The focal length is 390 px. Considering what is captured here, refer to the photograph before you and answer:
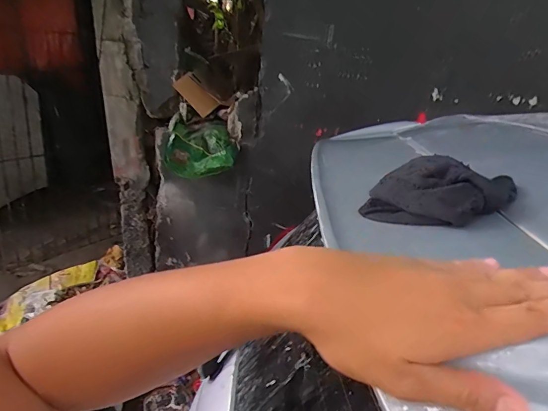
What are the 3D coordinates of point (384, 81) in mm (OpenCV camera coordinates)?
(468, -523, 1645)

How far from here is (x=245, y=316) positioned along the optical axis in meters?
0.23

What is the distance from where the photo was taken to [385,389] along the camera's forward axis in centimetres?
22.0

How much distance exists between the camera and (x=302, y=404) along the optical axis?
0.46m

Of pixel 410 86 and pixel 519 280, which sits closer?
pixel 519 280

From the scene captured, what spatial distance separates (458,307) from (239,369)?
0.51m

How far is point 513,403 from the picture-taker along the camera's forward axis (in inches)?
8.15

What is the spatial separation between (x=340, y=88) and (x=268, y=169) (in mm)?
480

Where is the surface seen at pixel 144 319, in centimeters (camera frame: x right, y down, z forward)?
(-8.9, 7.8, 26.7)

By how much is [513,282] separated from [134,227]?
2.12 meters

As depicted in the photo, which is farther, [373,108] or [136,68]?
[136,68]

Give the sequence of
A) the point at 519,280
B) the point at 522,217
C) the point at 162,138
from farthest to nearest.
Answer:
the point at 162,138 > the point at 522,217 > the point at 519,280

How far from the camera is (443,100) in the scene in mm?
1636

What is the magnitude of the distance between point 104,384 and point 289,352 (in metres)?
0.31

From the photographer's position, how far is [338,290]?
0.22 meters

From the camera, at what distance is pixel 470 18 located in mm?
1535

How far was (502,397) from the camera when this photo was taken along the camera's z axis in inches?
8.20

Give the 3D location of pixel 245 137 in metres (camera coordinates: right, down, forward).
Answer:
(-0.129, -0.312, 1.794)

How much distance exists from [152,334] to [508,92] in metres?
1.81

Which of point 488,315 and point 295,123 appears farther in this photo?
point 295,123

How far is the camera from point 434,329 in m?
0.21

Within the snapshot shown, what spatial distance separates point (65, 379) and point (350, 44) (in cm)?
160.2

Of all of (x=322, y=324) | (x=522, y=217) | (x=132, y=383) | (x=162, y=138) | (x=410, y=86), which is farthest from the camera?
(x=162, y=138)
